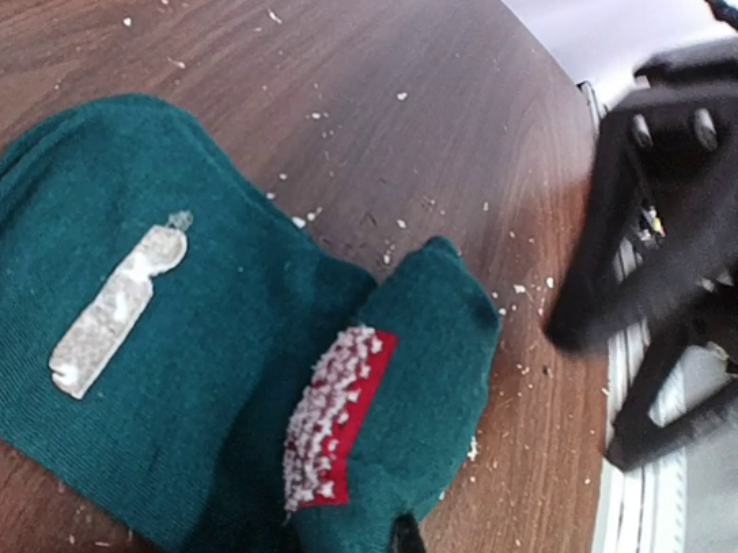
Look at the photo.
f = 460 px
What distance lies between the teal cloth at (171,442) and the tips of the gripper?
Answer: around 4.4 cm
